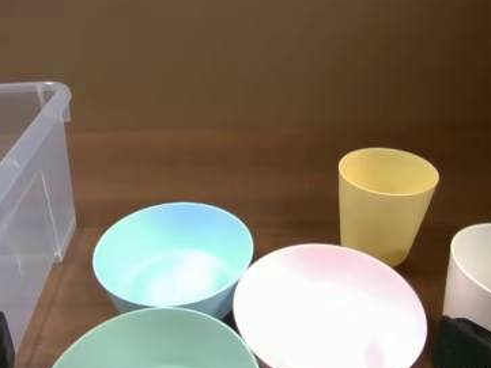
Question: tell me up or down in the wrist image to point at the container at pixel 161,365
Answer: down

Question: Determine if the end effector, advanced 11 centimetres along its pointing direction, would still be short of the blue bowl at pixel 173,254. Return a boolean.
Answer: true

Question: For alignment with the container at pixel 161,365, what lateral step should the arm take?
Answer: 4.9 centimetres to the left

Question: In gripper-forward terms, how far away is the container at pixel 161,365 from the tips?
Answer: ~13.7 centimetres

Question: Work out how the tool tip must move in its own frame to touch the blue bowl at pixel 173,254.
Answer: 5.5 centimetres to the left, 15.6 centimetres down, 25.3 centimetres forward

